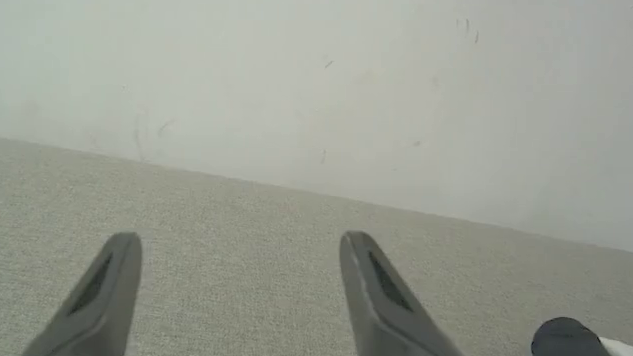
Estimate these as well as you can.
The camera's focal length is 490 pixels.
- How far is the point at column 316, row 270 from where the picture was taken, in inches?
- 15.0 inches
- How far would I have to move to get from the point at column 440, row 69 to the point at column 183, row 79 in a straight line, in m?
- 0.340 meters
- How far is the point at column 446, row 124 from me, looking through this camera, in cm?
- 71.0 centimeters
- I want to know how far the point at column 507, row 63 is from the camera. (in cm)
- 68.3 centimeters
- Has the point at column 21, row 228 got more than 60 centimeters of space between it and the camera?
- No
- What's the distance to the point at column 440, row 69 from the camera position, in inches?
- 26.6 inches
